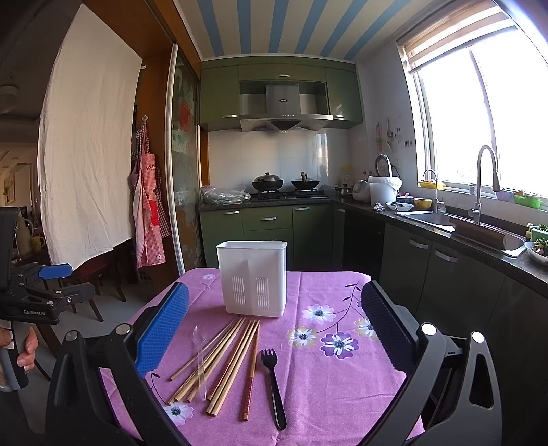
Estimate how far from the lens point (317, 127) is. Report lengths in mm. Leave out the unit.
2192
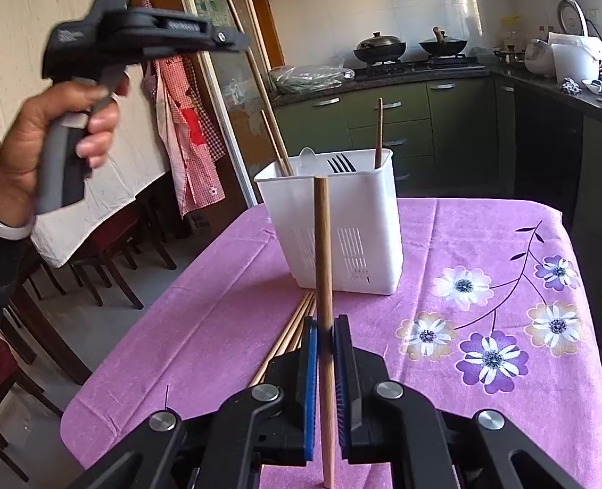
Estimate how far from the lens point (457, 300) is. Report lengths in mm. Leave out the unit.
331
